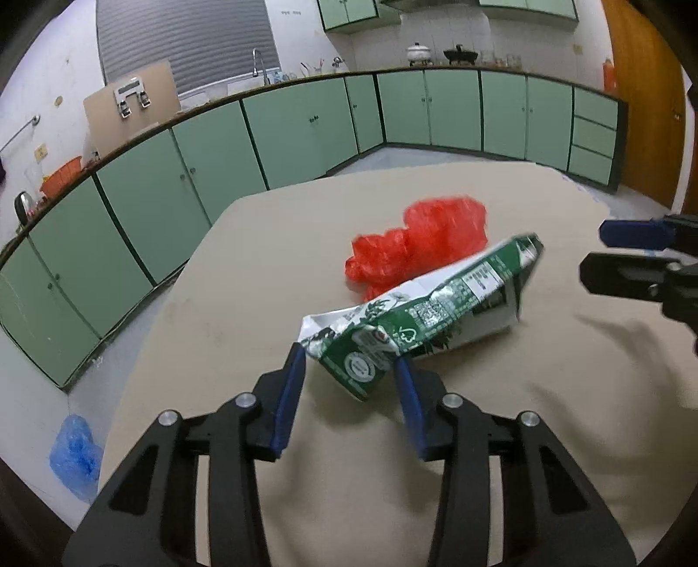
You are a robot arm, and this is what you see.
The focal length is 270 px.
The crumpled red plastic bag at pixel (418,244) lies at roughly fifteen centimetres from the camera.
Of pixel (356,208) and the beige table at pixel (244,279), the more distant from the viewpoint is pixel (356,208).
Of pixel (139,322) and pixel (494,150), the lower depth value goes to pixel (139,322).
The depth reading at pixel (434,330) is eleven centimetres.
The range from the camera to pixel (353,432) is thirteen centimetres.
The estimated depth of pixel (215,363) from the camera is seventeen centimetres.
